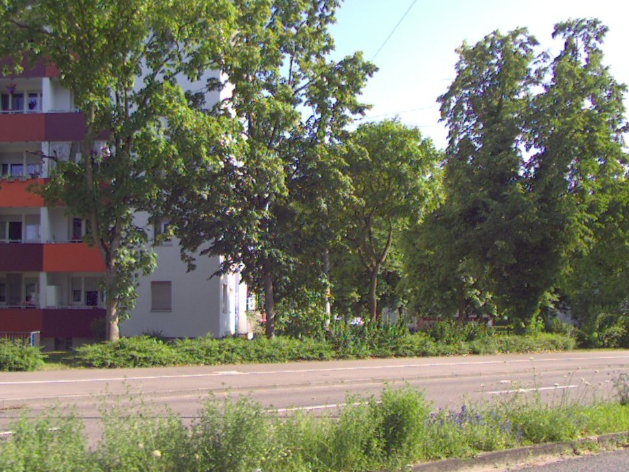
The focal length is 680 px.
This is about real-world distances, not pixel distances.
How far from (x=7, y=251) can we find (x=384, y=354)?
1617 centimetres

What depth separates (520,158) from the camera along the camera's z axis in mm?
32673

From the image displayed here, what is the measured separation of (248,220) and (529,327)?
17753 mm

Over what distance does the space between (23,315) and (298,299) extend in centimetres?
1196

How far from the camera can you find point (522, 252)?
99.5 feet

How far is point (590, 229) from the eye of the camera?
3084cm

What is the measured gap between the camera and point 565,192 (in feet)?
93.9

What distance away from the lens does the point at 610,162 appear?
1084 inches

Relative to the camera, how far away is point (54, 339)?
1087 inches

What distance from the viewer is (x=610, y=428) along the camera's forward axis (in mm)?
8209

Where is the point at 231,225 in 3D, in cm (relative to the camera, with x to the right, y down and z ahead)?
(-253, -29, 2024)

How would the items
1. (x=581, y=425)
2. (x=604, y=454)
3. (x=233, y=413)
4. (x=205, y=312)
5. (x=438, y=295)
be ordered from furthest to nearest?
(x=438, y=295), (x=205, y=312), (x=581, y=425), (x=604, y=454), (x=233, y=413)

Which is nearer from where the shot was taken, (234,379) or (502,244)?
(234,379)

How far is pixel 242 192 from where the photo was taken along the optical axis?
22805 millimetres

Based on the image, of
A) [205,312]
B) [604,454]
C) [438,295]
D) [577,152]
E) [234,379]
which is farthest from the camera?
[438,295]

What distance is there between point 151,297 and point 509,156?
1673cm

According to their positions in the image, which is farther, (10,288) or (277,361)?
(10,288)

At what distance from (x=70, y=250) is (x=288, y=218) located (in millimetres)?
9686

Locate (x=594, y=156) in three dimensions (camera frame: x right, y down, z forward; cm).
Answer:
(1057, -285, 2824)

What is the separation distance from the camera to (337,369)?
17273 mm

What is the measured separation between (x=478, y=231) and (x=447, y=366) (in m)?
11.0

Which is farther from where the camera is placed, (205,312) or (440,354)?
(205,312)

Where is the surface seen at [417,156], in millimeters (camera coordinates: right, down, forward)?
(3175, -2385, 22440)
